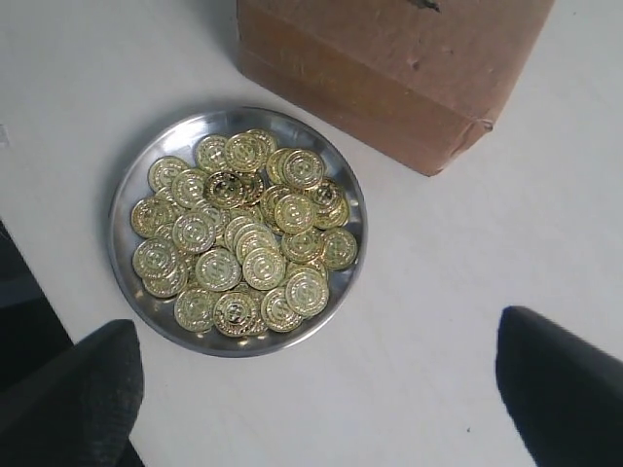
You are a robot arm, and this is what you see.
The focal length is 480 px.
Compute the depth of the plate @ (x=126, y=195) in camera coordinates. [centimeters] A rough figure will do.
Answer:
39 centimeters.
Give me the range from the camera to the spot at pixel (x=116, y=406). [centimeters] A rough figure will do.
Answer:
11 centimeters.
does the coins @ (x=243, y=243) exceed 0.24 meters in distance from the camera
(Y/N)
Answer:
Y.
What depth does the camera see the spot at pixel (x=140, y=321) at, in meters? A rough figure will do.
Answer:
0.37 meters.
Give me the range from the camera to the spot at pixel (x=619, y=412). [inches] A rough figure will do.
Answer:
3 inches.
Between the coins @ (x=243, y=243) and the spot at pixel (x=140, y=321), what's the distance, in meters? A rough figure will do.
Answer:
0.10 meters.
